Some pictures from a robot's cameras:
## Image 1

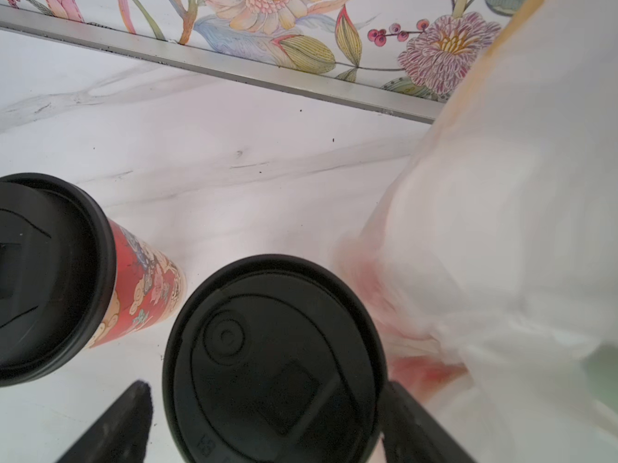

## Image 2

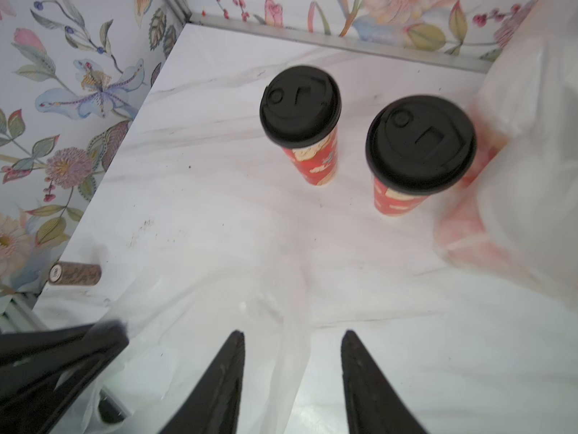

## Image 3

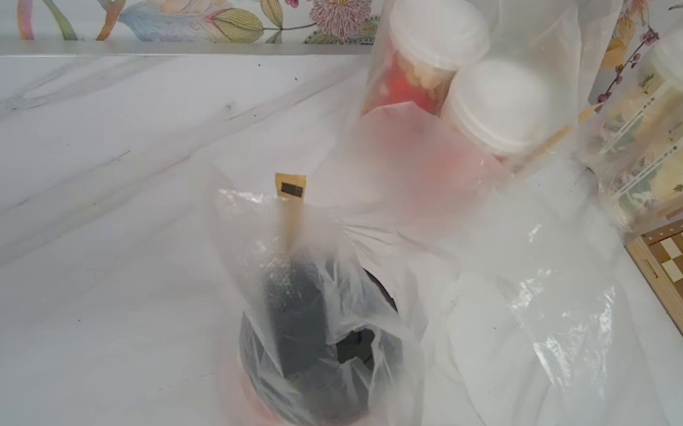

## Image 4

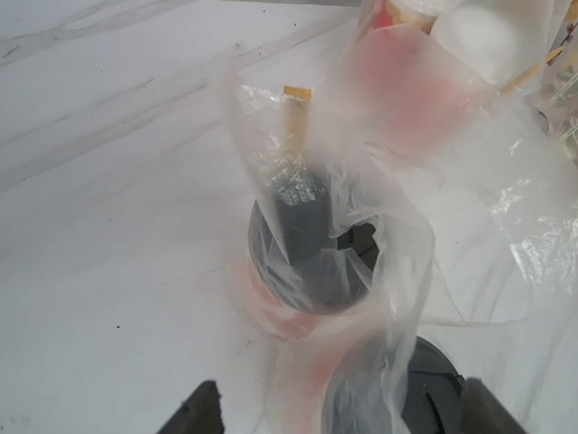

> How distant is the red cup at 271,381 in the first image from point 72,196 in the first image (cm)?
11.4 cm
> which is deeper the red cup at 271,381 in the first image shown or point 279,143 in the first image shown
point 279,143 in the first image shown
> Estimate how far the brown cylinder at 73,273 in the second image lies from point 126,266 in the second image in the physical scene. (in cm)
8.1 cm
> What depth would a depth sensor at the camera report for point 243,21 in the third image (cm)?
58.6 cm
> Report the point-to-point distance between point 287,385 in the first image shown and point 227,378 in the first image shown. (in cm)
2.1 cm
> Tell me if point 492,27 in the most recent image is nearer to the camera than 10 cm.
no
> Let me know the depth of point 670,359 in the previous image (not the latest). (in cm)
50.4 cm
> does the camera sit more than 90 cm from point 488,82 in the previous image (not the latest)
no
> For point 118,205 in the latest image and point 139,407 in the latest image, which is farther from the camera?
point 118,205 in the latest image
